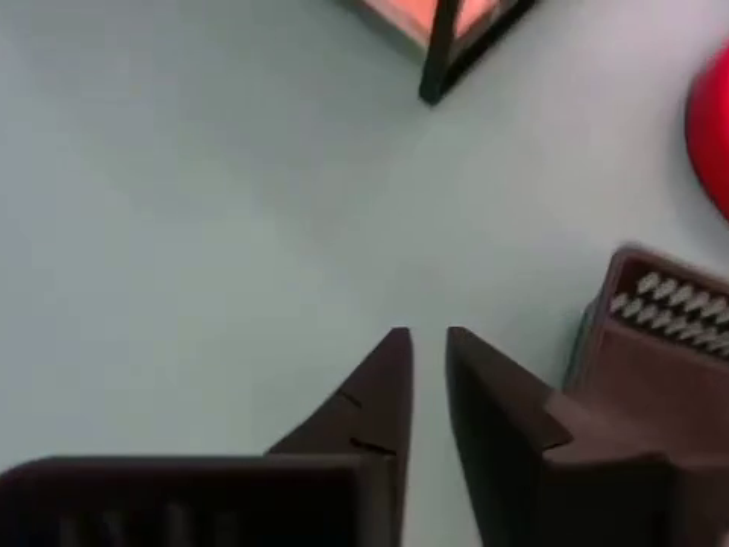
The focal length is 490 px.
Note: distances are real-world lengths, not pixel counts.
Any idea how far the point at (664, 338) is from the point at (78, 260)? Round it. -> Measured in 3D, the distance from the point at (664, 338) to the point at (78, 260) is 28 centimetres.
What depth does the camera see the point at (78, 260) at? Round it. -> The estimated depth of the point at (78, 260) from the camera is 24 centimetres.
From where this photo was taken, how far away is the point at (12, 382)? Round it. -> The point at (12, 382) sits 23 centimetres from the camera.
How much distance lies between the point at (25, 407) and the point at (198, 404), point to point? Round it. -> The 3D distance between the point at (25, 407) and the point at (198, 404) comes to 8 centimetres.
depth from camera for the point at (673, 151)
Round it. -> By my estimate, the point at (673, 151) is 25 centimetres from the camera.
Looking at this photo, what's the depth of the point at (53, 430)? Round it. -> Looking through the camera, the point at (53, 430) is about 22 centimetres away.
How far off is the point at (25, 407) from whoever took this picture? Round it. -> Looking through the camera, the point at (25, 407) is about 23 centimetres away.
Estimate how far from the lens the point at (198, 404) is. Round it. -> From where the picture was taken, the point at (198, 404) is about 23 centimetres away.
